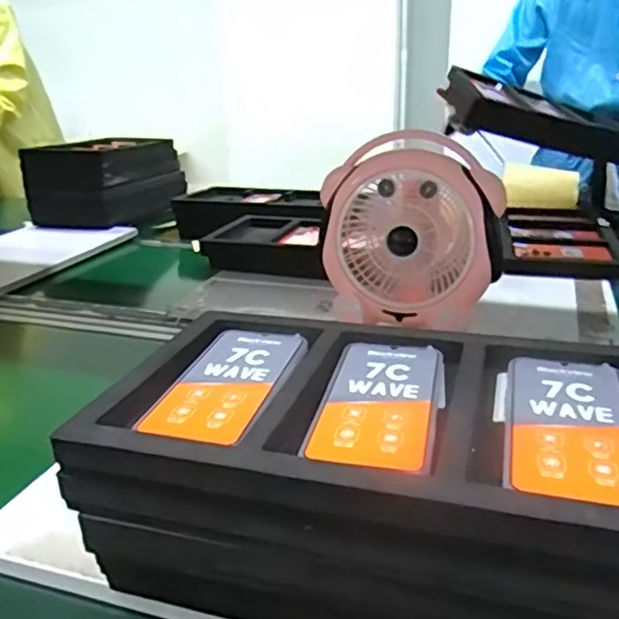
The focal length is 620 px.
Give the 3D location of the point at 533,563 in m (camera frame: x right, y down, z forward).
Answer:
(0.111, 0.126, 0.309)

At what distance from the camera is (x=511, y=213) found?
1.401m

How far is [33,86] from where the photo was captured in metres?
2.087

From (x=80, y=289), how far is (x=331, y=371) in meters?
1.087

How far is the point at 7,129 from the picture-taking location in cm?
209.2

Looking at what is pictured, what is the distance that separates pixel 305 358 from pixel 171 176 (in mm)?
1460

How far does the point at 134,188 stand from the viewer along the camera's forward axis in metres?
1.625

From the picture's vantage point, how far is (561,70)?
1.498 m

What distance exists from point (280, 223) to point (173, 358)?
874 mm

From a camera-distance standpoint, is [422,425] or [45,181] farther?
[45,181]

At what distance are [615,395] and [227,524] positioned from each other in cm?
27.0

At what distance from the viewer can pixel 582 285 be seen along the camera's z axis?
107.0 cm

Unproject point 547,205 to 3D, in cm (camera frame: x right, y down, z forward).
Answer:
(55.1, -24.0, 144.4)

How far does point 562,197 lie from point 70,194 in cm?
117.0

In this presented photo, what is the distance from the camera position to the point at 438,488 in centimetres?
32.5

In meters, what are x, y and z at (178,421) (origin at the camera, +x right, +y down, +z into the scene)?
(-0.087, 0.075, 0.416)

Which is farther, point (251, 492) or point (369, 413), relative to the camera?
point (369, 413)

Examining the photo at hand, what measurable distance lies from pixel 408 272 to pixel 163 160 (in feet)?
3.634

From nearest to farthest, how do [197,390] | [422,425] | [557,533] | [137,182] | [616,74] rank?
[557,533] → [422,425] → [197,390] → [616,74] → [137,182]

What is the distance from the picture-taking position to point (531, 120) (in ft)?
4.100

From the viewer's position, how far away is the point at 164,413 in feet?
1.395

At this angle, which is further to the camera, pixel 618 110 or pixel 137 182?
pixel 137 182

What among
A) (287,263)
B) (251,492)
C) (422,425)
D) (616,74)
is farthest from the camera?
(616,74)
